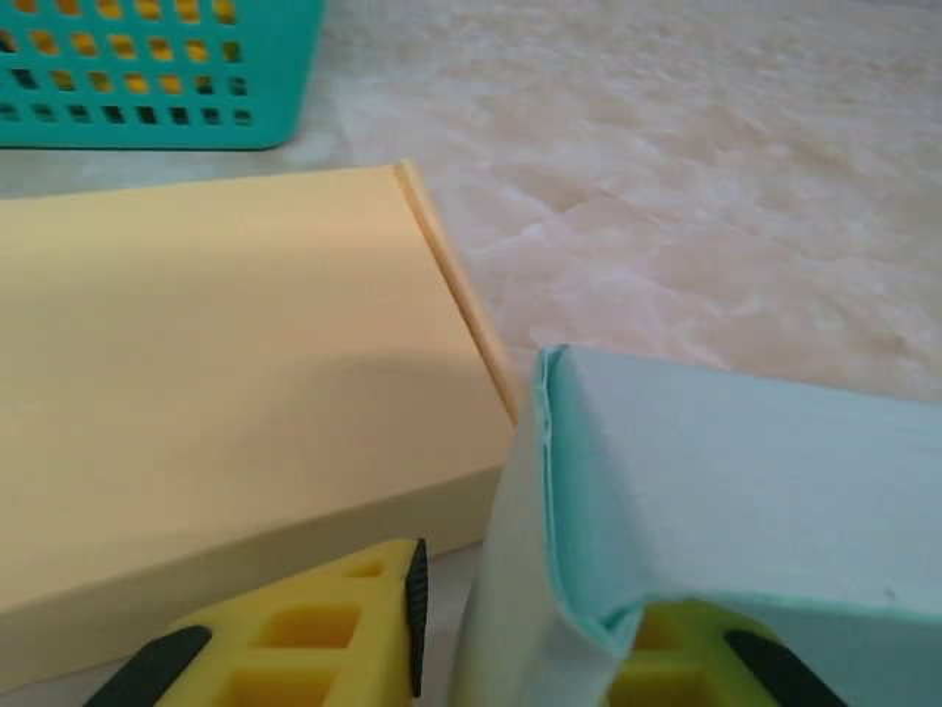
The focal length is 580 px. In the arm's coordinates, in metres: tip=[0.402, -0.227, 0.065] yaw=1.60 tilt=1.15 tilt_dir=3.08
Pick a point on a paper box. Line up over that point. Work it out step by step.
Paper box: at (259, 383)
Where the gripper would land: (421, 645)
Error right in the image ≈ -0.041 m
Error up in the image ≈ 0.039 m
Image right, in the arm's axes = (cos(yaw), sin(yaw)) = (cos(1.60), sin(1.60)) = (-0.029, 1.000)
Image up, in the arm's axes = (-sin(yaw), cos(yaw)) = (-1.000, -0.029)
Move = error right × image right + error up × image up = -0.041 × (-0.029, 1.000) + 0.039 × (-1.000, -0.029) = (-0.038, -0.042) m
Target = tip + move = (0.402, -0.227) + (-0.038, -0.042) = (0.364, -0.269) m
Distance to move = √((-0.038)² + (-0.042)²) = 0.057 m
Lined up before moving (within 0.02 m)? 0.057 ≥ 0.02, so no
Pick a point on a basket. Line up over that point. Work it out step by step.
Basket: at (136, 74)
Where the gripper would land: (421, 645)
Error right in the image ≈ -0.107 m
Error up in the image ≈ 0.159 m
Image right, in the arm's axes = (cos(yaw), sin(yaw)) = (cos(1.60), sin(1.60)) = (-0.029, 1.000)
Image up, in the arm's axes = (-sin(yaw), cos(yaw)) = (-1.000, -0.029)
Move = error right × image right + error up × image up = -0.107 × (-0.029, 1.000) + 0.159 × (-1.000, -0.029) = (-0.156, -0.112) m
Target = tip + move = (0.402, -0.227) + (-0.156, -0.112) = (0.246, -0.339) m
Distance to move = √((-0.156)² + (-0.112)²) = 0.192 m
Lined up before moving (within 0.02 m)? 0.192 ≥ 0.02, so no
